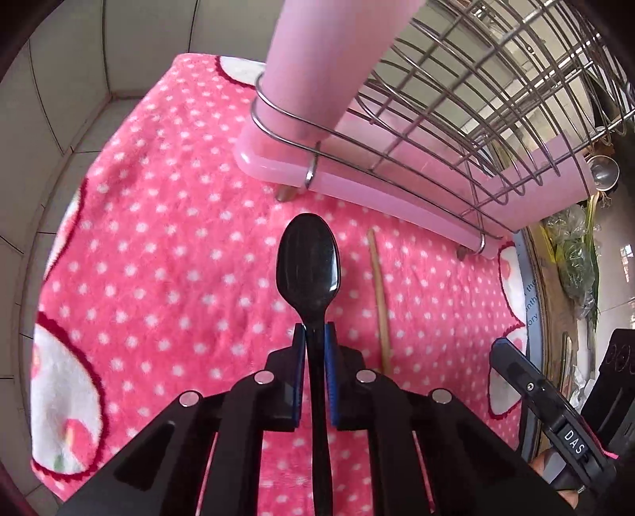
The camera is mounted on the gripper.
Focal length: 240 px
1. Report the depth value at pixel (x=239, y=149). No need to be exact. Say it as you would aloud.
fourteen centimetres
2. depth from camera for pixel (x=416, y=84)
No need to be exact. Say it as you would aloud.
sixty-eight centimetres
3. What's the depth of pixel (x=285, y=63) in this frame? No need to be exact. Say it as you would aloud.
nine centimetres
4. Pixel (x=520, y=317) vs pixel (x=324, y=298): is the first one farther from the camera?
yes
5. between pixel (x=326, y=254) and pixel (x=468, y=352) which is further from camera
pixel (x=468, y=352)
6. Pixel (x=326, y=254) from pixel (x=468, y=352), distance? No need to be exact. Say it as you would aloud.
eighteen centimetres
